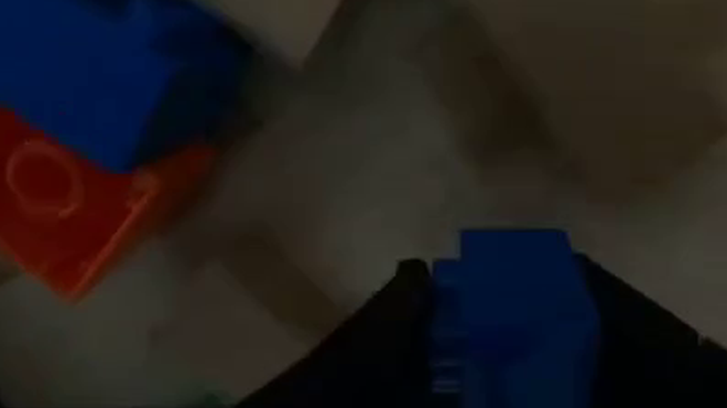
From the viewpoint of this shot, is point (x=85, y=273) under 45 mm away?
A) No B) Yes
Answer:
A
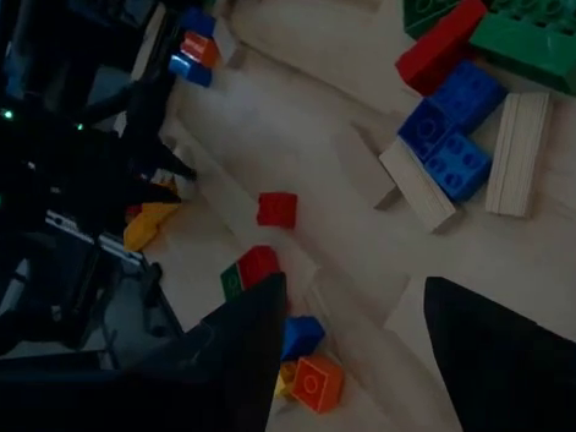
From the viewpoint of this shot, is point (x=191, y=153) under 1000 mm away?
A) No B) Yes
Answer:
B
